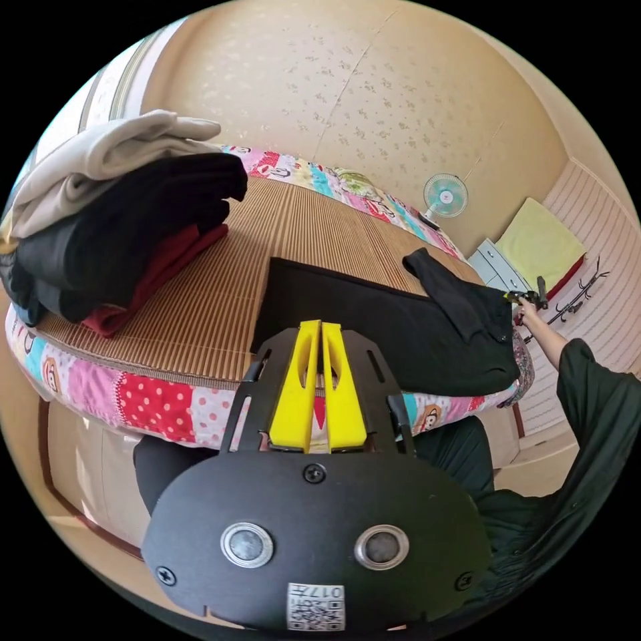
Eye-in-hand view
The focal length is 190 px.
From the lens, the spot at (374, 326) is about 17 in away.
From the lens, the spot at (336, 317) is about 16 in away.
From the lens, the spot at (412, 216) is about 57 in away.
